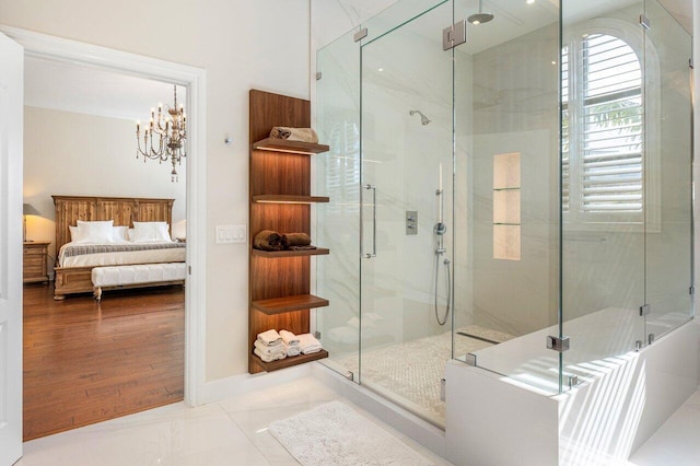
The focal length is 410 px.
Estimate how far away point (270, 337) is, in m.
2.86
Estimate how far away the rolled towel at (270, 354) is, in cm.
283.2
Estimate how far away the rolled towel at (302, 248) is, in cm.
295.6
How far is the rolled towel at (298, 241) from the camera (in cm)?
292.4
